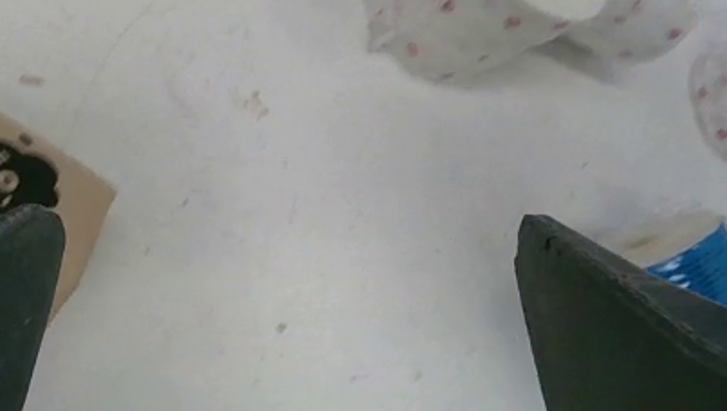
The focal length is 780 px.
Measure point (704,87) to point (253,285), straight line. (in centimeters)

45.6 centimeters

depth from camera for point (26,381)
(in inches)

5.3 inches

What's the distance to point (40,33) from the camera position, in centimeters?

38.7 centimeters

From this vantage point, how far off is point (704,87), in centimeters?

68.0 centimeters

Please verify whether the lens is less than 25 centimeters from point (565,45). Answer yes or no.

no

